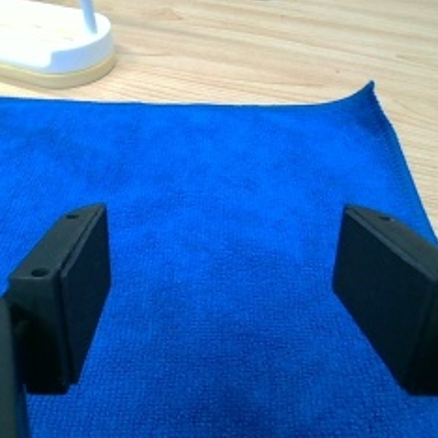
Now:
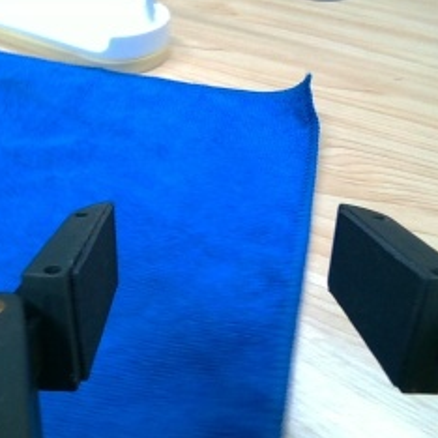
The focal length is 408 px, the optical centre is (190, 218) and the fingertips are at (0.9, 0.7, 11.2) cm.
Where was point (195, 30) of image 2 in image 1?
[141, 38]
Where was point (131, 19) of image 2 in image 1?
[71, 31]
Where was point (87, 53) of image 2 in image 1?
[30, 68]
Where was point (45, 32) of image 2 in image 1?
out of view
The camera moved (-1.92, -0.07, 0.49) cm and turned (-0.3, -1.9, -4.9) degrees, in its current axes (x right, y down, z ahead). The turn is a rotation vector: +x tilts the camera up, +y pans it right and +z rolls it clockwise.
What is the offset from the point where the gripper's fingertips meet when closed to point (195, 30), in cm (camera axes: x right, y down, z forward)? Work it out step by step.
Same point in image 1: (141, 38)
Lens distortion: small
With the camera's turn undone = (141, 38) rotated by (0.3, 1.9, 4.9) degrees = (170, 33)
Shift in x = 170 - 195 = -25 px
Pixels from centre = 170 - 190 = -20 px
Depth = (focal length × move right - pixels from centre × move ahead) / shift = (408 × (-1.92) - (-20) × 0.49) / (-25) = (-783.36 - (-9.8)) / (-25) = -773.56 / (-25) = 30.9 cm
Right of the camera = (x - centre x) × depth / focal length = (195 - 190) × 30.9 / 408 = 0.4 cm
Down from the camera = (y - centre y) × depth / focal length = (30 - 218) × 30.9 / 408 = -14.2 cm
Offset = (right, down, depth) - fingertips = (0.4, -14.2, 30.9) - (0.9, 0.7, 11.2) = (-0.5, -14.9, 19.7) cm
Between the fingers? no
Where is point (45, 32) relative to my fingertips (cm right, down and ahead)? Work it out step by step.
Same point in image 1: out of view, so can't triangulate
Depth ≈ 26.9 cm
Right of the camera = (x - centre x) × depth / focal length = (45 - 190) × 26.9 / 408 = -9.6 cm
Down from the camera = (y - centre y) × depth / focal length = (32 - 218) × 26.9 / 408 = -12.3 cm
Offset = (right, down, depth) - fingertips = (-9.6, -12.3, 26.9) - (0.9, 0.7, 11.2) = (-10.5, -13.0, 15.7) cm
Between the fingers? no
